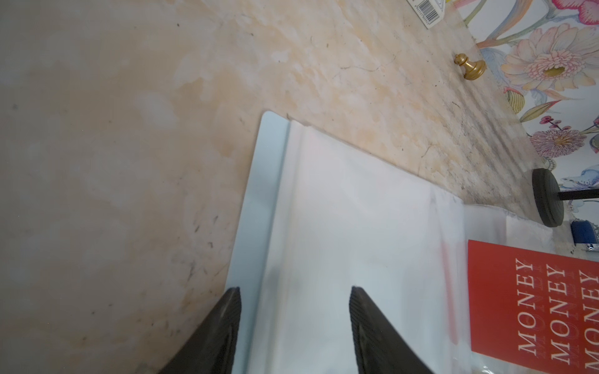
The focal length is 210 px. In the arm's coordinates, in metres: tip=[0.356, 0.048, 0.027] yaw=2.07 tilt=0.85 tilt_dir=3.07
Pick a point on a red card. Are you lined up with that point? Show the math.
Red card: pixel (531, 307)
Spot straight below the gripper: (279, 291)
Gap right in the image: about 0.215 m
Gap up in the image: about -0.032 m
Image right, in the arm's axes = (cos(yaw), sin(yaw)) = (cos(2.07), sin(2.07)) = (-0.479, 0.878)
Image up, in the arm's axes = (-sin(yaw), cos(yaw)) = (-0.878, -0.479)
Move = gap right * image right + gap up * image up = 0.215 * (-0.479, 0.878) + (-0.032) * (-0.878, -0.479) = (-0.075, 0.204) m
Goal = tip + move = (0.356, 0.048) + (-0.075, 0.204) = (0.281, 0.252) m
Length of the move = sqrt((-0.075)^2 + 0.204^2) = 0.217 m
Lined up (within 0.02 m)? 0.217 >= 0.02, so no
